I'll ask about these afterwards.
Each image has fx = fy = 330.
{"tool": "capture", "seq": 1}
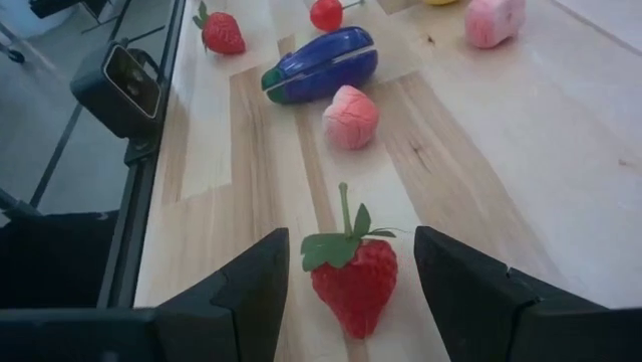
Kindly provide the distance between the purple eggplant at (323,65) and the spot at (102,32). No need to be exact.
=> Roughly 3.70 m.
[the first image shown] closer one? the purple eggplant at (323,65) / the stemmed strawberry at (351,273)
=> The stemmed strawberry.
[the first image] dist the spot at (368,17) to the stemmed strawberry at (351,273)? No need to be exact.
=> Roughly 0.21 m.
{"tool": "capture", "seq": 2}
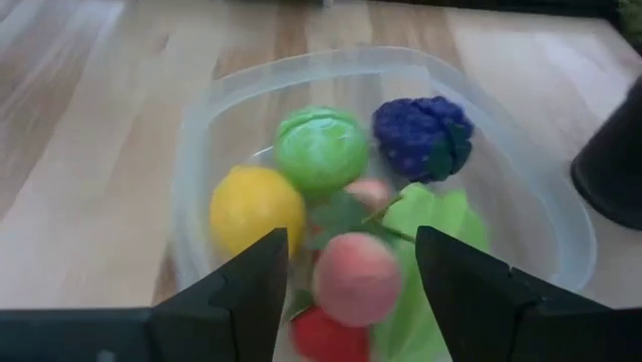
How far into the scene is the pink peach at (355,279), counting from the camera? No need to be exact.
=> Roughly 0.12 m.
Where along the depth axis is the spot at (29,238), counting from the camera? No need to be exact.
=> Roughly 0.17 m.
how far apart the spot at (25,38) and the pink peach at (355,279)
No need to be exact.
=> Roughly 0.32 m.
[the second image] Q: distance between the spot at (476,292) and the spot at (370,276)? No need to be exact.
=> Roughly 0.05 m.
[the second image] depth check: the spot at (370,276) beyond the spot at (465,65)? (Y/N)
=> N.
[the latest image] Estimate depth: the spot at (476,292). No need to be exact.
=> Roughly 0.07 m.
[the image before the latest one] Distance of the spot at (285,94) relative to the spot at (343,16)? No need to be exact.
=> Roughly 0.11 m.
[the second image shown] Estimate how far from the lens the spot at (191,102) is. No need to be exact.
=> Roughly 0.23 m.
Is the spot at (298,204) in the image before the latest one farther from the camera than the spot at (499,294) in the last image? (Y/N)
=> Y.
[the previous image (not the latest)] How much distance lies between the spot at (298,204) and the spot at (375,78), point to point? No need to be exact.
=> Roughly 0.10 m.
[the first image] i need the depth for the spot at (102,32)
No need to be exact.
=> Roughly 2.98 m.
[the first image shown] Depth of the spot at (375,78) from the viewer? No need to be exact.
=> Roughly 0.21 m.
